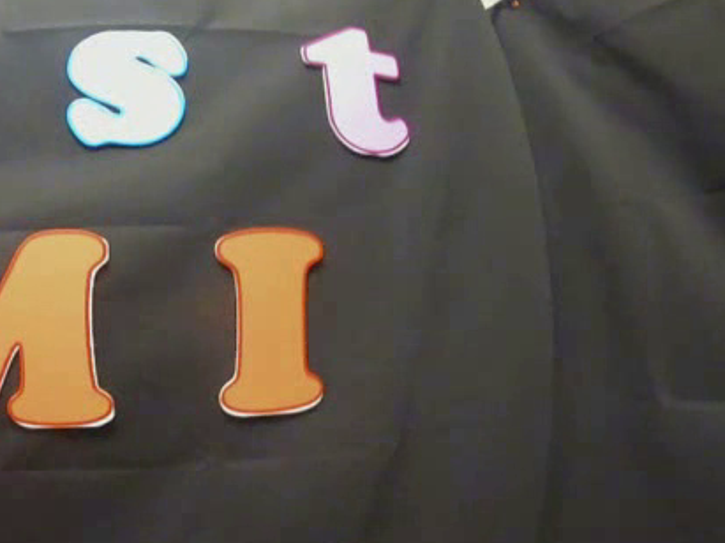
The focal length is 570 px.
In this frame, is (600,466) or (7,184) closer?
(7,184)

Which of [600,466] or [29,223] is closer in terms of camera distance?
[29,223]

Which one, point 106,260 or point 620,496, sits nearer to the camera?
point 106,260

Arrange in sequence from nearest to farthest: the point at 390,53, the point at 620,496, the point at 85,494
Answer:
the point at 85,494 < the point at 620,496 < the point at 390,53

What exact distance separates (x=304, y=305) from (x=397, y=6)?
29.09 inches

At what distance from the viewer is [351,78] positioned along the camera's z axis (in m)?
0.96

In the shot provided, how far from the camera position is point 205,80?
0.86 meters

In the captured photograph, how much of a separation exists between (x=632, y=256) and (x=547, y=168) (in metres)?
0.27

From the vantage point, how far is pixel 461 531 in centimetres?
93.9

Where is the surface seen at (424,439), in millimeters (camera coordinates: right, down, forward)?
(116, 315, 919)

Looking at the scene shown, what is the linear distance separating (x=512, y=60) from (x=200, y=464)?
43.55 inches

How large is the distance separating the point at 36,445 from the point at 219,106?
0.66 metres

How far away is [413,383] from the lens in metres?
0.92

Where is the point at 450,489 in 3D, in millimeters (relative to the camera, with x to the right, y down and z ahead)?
(179, 426, 933)

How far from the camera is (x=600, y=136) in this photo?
982mm

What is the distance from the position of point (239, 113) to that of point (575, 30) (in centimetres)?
74.1

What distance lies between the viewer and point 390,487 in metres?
0.89

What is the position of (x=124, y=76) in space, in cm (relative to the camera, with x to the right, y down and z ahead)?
(-35.2, -36.8, 80.1)

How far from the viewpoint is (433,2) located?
110.4 cm

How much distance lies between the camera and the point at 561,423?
0.99 meters

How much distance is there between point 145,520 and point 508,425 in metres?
0.66

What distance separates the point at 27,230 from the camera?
2.296 feet

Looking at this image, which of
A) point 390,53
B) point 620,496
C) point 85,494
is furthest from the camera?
point 390,53
